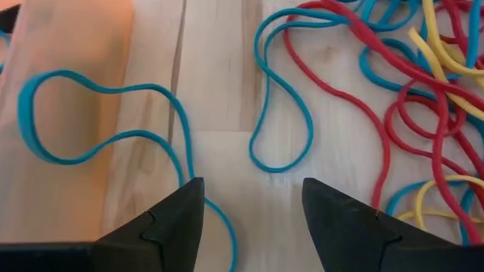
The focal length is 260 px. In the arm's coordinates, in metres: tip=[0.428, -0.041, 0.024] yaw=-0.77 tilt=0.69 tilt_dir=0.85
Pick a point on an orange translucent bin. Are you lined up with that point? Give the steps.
Orange translucent bin: at (36, 198)
Going straight down, the gripper lands at: (253, 193)
Error right in the image ≈ -0.073 m
Error up in the image ≈ -0.007 m
Image right, in the arm's axes = (cos(yaw), sin(yaw)) = (cos(-0.77), sin(-0.77)) = (0.718, -0.696)
Image up, in the arm's axes = (-sin(yaw), cos(yaw)) = (0.696, 0.718)
Move = error right * image right + error up * image up = -0.073 * (0.718, -0.696) + (-0.007) * (0.696, 0.718) = (-0.057, 0.046) m
Target = tip + move = (0.428, -0.041) + (-0.057, 0.046) = (0.371, 0.005) m
Distance to move = sqrt((-0.057)^2 + 0.046^2) = 0.073 m
Lined up (within 0.02 m)? 0.073 >= 0.02, so no
